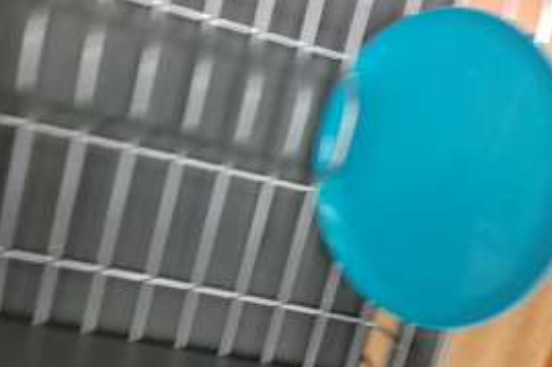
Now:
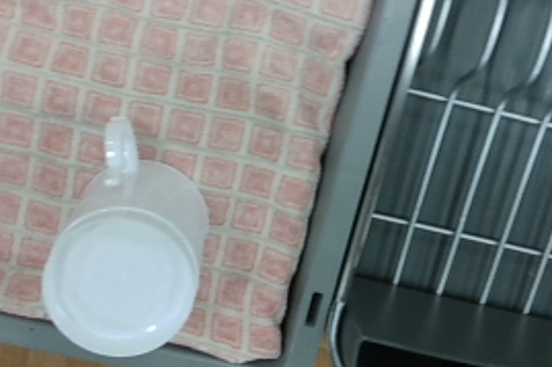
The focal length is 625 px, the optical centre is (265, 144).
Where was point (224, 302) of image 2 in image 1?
out of view
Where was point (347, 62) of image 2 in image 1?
out of view
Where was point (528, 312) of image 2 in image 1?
[137, 340]
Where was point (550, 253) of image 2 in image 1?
[158, 278]
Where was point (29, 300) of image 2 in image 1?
out of view
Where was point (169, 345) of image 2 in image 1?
out of view
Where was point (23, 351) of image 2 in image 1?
out of view
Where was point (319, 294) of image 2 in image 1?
out of view
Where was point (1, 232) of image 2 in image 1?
out of view
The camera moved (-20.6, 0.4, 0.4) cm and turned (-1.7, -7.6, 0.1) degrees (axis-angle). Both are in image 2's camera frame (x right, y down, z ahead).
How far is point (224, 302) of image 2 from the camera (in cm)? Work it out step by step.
Match in image 1: out of view, so can't triangulate
Depth by eye ≈ 35.5 cm
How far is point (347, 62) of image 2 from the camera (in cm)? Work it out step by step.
Match in image 1: out of view, so can't triangulate
Depth by eye ≈ 34.1 cm
